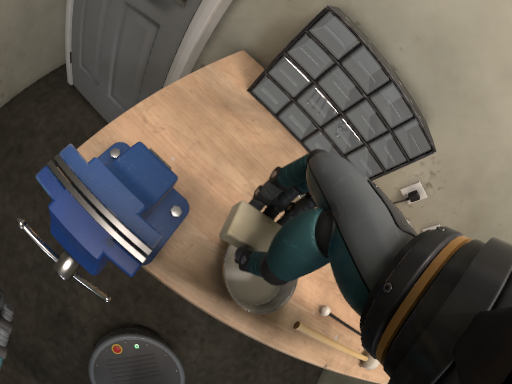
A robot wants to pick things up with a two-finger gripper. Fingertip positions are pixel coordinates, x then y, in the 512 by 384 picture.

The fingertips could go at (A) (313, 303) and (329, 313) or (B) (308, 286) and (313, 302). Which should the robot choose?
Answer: A

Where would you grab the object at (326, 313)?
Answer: [[320, 319], [322, 301]]

